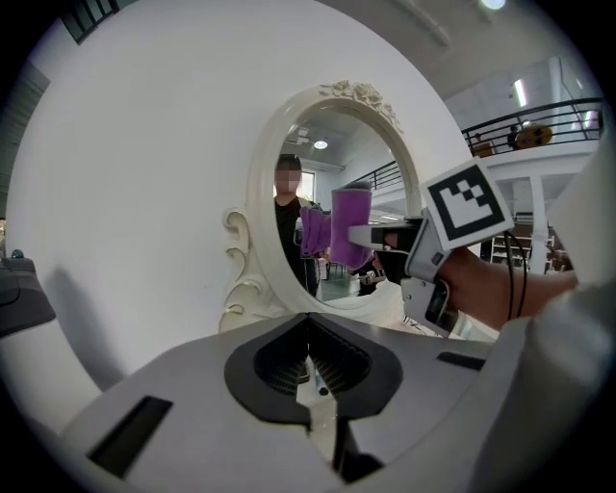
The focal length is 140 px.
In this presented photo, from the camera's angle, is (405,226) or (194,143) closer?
(405,226)

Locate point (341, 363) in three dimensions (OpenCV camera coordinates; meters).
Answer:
(0.019, 0.068, 0.069)

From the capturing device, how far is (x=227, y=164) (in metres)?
0.217

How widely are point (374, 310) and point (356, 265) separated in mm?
233

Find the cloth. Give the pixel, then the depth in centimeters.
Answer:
[346,222], 21.8 centimeters

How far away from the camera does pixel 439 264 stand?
94mm

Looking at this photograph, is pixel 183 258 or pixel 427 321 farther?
pixel 183 258

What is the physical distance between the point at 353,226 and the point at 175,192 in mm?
301

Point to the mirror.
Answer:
(308, 174)

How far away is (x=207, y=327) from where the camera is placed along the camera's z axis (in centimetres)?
22.3

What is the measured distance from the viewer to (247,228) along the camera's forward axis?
0.777ft

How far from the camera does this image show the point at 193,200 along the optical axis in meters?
0.205

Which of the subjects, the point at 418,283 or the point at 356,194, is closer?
the point at 418,283

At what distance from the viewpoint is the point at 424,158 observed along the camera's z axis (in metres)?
0.401

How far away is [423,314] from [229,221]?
0.295 metres

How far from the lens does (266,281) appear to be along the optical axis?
0.836ft

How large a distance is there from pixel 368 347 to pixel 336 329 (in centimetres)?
2.3

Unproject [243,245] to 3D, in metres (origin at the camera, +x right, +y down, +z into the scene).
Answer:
(-0.110, 0.001, 0.238)

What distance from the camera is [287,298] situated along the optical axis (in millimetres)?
266
